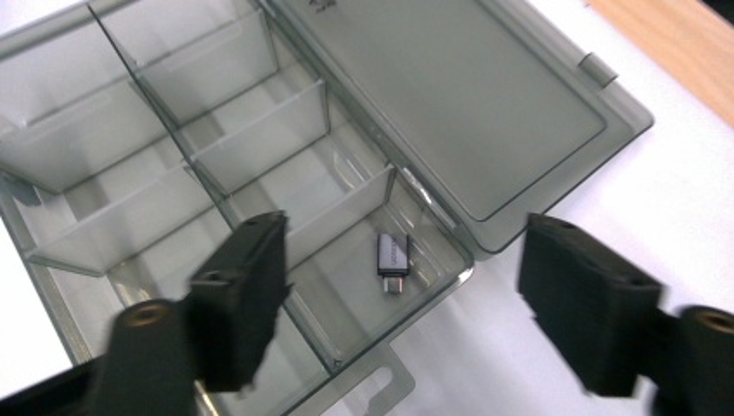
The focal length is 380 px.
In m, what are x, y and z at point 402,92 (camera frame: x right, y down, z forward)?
(0.020, -0.062, 0.204)

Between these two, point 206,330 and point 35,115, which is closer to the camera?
point 206,330

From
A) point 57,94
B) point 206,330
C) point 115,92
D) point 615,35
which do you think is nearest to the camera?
point 206,330

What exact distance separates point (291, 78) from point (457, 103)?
9.1 cm

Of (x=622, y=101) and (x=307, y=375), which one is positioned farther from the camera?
(x=622, y=101)

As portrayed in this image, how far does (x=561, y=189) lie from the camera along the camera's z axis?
188 millimetres

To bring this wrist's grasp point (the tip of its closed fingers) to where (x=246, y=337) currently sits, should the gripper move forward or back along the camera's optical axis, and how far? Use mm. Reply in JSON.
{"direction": "back", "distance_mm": 45}

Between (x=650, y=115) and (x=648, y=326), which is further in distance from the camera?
(x=650, y=115)

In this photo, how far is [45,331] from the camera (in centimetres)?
16.3

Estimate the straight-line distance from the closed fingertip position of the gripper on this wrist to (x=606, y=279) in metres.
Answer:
0.058

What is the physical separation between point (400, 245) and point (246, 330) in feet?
0.370

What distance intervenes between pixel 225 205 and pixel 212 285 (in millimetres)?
122

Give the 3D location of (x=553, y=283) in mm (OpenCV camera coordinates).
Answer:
(42, 17, 84)

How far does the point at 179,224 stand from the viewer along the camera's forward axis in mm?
175

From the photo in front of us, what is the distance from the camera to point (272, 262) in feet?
0.275

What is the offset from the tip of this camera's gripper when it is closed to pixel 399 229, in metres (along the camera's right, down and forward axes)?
(0.007, 0.004, 0.069)

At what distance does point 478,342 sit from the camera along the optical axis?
0.168 metres

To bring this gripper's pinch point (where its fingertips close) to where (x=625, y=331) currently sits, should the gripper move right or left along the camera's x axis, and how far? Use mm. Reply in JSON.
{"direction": "right", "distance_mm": 37}

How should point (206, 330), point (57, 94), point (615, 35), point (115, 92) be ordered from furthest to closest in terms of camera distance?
point (615, 35) → point (57, 94) → point (115, 92) → point (206, 330)

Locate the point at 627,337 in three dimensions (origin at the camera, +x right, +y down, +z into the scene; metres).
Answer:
(0.046, 0.023, 0.066)

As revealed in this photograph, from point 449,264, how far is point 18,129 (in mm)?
229

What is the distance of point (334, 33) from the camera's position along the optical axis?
0.213 m

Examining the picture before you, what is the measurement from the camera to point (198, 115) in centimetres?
19.5

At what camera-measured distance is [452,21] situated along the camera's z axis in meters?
0.222

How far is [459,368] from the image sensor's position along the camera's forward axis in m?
0.164

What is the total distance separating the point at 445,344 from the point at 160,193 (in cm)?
13.6

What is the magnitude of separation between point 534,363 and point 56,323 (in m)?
0.207
